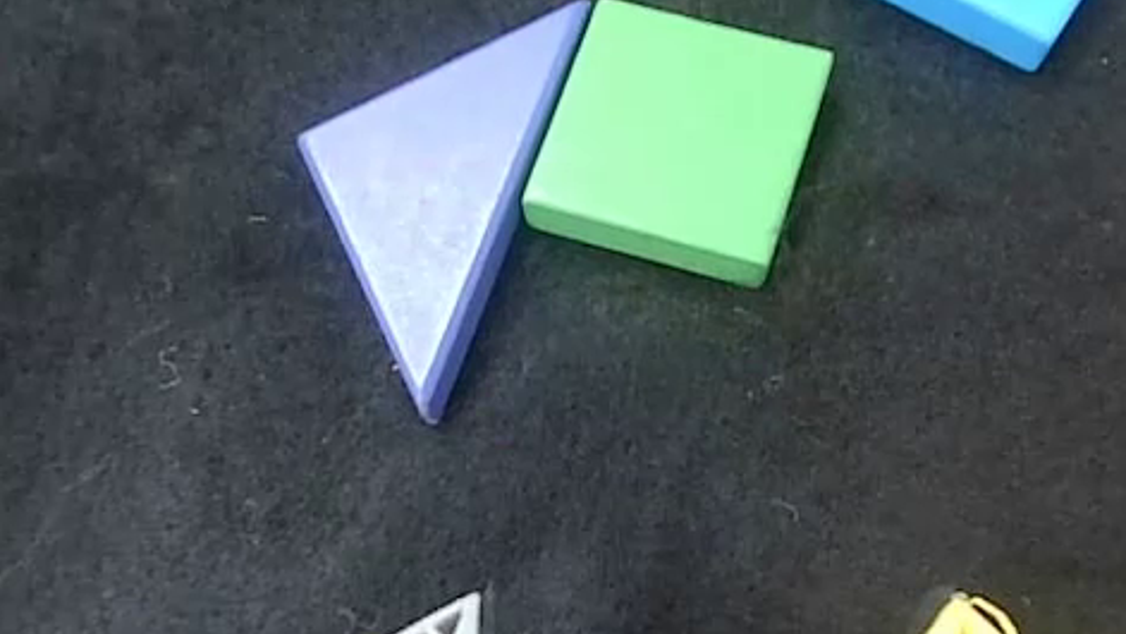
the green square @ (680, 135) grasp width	3.7 cm
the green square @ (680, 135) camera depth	15.8 cm
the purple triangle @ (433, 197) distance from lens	16.1 cm
